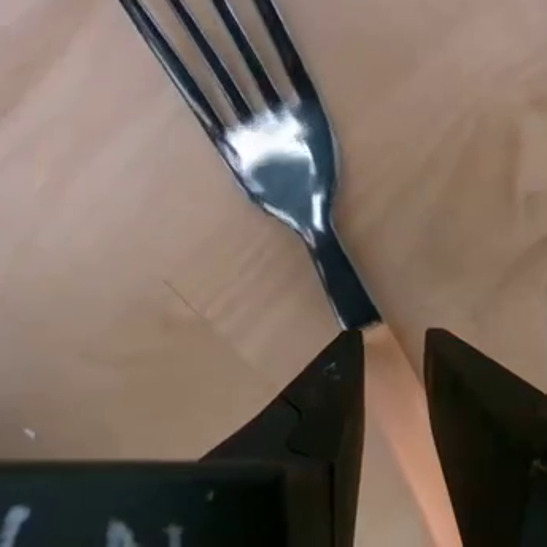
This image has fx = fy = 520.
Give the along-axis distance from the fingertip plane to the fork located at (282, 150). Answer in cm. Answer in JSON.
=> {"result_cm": 2.2}
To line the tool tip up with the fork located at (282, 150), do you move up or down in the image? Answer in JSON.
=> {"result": "up"}
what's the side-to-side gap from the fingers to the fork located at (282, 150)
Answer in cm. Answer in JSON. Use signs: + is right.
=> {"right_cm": -2.4}
